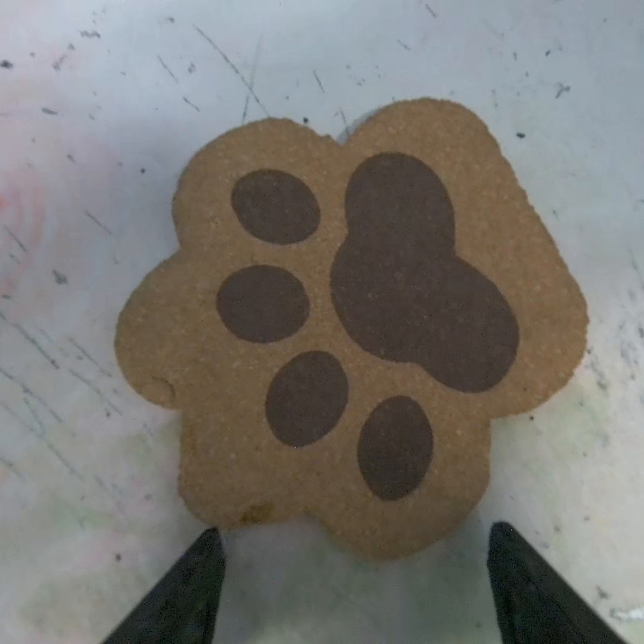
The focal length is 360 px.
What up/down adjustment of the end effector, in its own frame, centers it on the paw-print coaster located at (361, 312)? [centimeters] For the arm to point straight at the paw-print coaster located at (361, 312), its up/down shift in the tool frame is 4.8 centimeters up.
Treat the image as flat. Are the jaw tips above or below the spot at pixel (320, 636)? The jaw tips appear above the spot at pixel (320, 636) in the image.
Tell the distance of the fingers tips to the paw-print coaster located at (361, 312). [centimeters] The paw-print coaster located at (361, 312) sits 5.6 centimeters from the gripper's fingertips.
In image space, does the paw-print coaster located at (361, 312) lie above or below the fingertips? In the picture, the paw-print coaster located at (361, 312) is above the fingertips.
